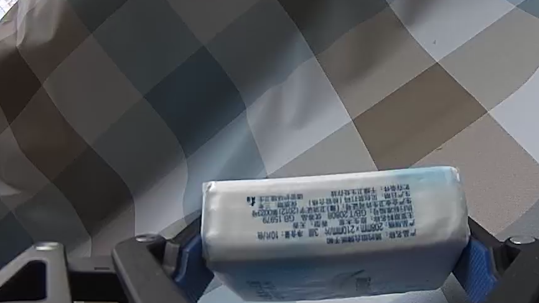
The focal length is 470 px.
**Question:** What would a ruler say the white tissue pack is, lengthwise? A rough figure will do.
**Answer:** 6 centimeters

